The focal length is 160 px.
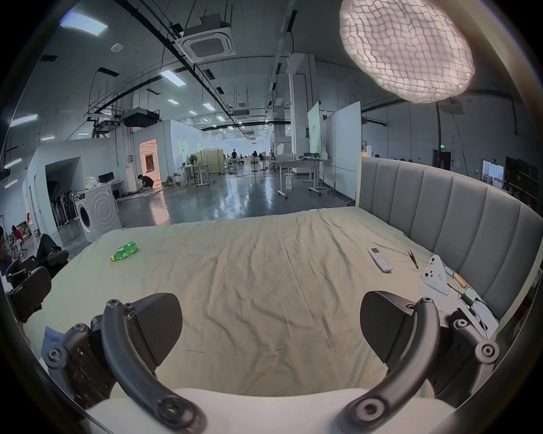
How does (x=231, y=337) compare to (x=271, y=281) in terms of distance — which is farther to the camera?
(x=271, y=281)

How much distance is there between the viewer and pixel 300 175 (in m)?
5.589

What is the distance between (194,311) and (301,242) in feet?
1.574

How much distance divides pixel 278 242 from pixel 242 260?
7.15 inches

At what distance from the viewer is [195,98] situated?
5239 millimetres

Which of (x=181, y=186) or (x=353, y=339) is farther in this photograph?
(x=181, y=186)

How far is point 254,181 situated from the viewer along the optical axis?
200.73 inches

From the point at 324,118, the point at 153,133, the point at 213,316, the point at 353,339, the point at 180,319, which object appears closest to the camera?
the point at 180,319

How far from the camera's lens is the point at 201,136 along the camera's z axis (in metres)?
6.148

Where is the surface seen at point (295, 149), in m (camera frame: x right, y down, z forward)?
(0.864, -2.422, 5.398)

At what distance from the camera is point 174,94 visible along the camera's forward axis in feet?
15.339

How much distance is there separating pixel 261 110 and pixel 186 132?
11.904 ft

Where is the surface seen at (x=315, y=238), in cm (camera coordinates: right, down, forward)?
(19.4, 9.3, 69.4)

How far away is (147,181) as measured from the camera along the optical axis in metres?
5.446

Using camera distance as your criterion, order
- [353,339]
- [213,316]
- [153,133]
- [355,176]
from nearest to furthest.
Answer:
[353,339] < [213,316] < [355,176] < [153,133]

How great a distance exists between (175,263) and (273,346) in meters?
0.483

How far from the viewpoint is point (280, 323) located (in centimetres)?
32.7

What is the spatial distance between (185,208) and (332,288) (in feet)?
10.896

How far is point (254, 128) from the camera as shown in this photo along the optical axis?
6.175 meters

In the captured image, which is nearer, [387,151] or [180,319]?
[180,319]

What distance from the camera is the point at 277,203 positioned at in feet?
9.318

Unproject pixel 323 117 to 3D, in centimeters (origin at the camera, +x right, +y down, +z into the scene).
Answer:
(136.0, -264.1, 357.3)

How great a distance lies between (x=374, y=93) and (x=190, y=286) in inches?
355.48
